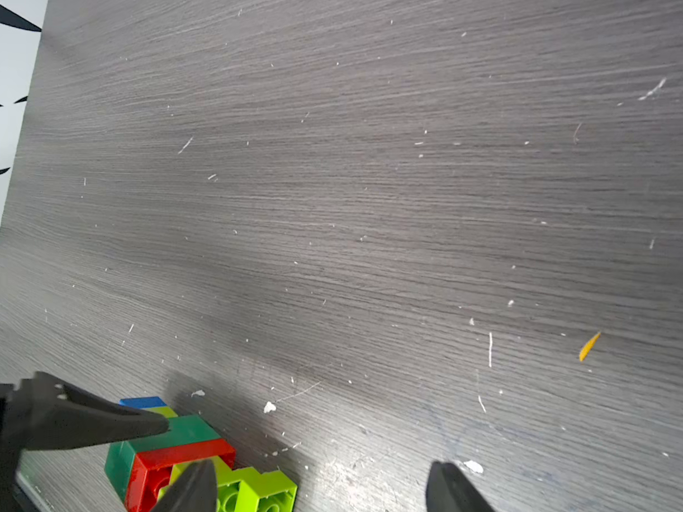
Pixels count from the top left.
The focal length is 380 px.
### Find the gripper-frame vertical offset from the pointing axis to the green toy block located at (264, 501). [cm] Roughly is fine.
It's 14cm down.

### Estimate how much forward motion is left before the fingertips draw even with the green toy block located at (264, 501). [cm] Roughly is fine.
Estimated 8cm.

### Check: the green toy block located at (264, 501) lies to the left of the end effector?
yes

